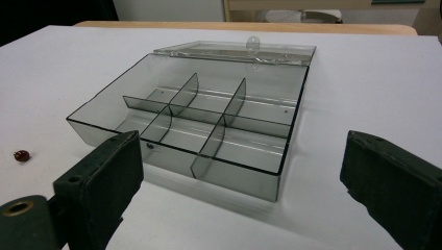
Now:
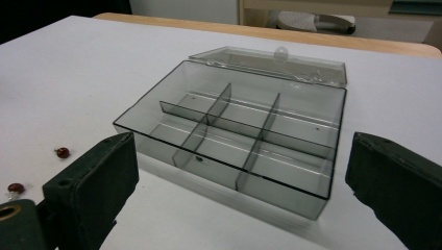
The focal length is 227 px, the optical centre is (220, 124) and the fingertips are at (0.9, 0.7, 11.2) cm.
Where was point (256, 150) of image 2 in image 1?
[221, 137]
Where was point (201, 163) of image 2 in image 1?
[156, 151]
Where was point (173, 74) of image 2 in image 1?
[136, 68]
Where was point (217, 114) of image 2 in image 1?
[185, 105]
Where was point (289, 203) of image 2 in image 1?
[249, 187]
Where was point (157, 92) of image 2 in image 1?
[120, 86]
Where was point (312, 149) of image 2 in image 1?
[275, 130]
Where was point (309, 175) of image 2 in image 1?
[273, 158]
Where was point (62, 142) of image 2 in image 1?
[22, 145]
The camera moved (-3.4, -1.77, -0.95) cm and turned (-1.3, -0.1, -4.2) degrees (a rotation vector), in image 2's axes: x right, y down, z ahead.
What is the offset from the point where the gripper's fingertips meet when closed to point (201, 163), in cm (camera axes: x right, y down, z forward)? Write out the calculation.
In image 1: (156, 151)
Lens distortion: small
With the camera's turn undone = (156, 151) rotated by (1.3, 0.1, 4.2) degrees = (155, 141)
Disparity in x = 155 - 201 = -46 px
Pixels from centre = 155 - 220 = -65 px
Depth = (focal length * move right - pixels from centre * move ahead) / disparity = (227 * (-3.4) - (-65) * (-0.95)) / (-46) = (-771.8 - 61.75) / (-46) = -833.55 / (-46) = 18.1 cm
Right of the camera = (x - centre x) * depth / focal length = (201 - 220) * 18.1 / 227 = -1.5 cm
Down from the camera = (y - centre y) * depth / focal length = (163 - 124) * 18.1 / 227 = 3.1 cm
From the fingertips = (right, down, depth) - fingertips = (-1.5, 3.1, 18.1) - (0.9, 0.7, 11.2) = (-2.4, 2.4, 6.9) cm
Between the fingers? no
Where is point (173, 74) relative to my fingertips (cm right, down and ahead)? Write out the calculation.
In image 1: (136, 68)
Lens distortion: small
With the camera's turn undone = (136, 68) rotated by (1.3, 0.1, 4.2) degrees = (140, 57)
Disparity in x = 140 - 173 = -33 px
Pixels from centre = 140 - 220 = -80 px
Depth = (focal length * move right - pixels from centre * move ahead) / disparity = (227 * (-3.4) - (-80) * (-0.95)) / (-33) = (-771.8 - 76) / (-33) = -847.8 / (-33) = 25.7 cm
Right of the camera = (x - centre x) * depth / focal length = (173 - 220) * 25.7 / 227 = -5.3 cm
Down from the camera = (y - centre y) * depth / focal length = (74 - 124) * 25.7 / 227 = -5.7 cm
From the fingertips = (right, down, depth) - fingertips = (-5.3, -5.7, 25.7) - (0.9, 0.7, 11.2) = (-6.2, -6.4, 14.5) cm
Between the fingers? no
